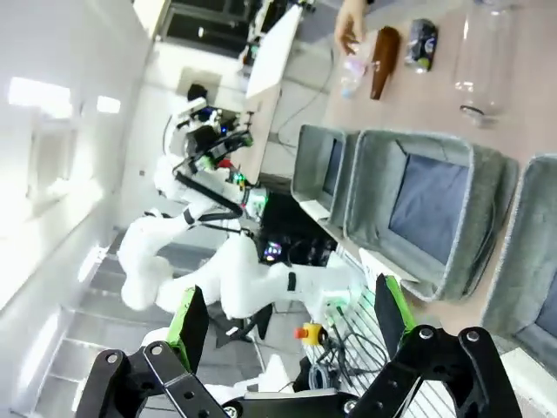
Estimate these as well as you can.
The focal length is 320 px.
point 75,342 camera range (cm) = 290
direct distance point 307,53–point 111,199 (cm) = 433
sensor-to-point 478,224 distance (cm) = 36
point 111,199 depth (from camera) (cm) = 488
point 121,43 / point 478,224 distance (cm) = 498
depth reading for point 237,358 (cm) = 361
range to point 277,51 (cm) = 205
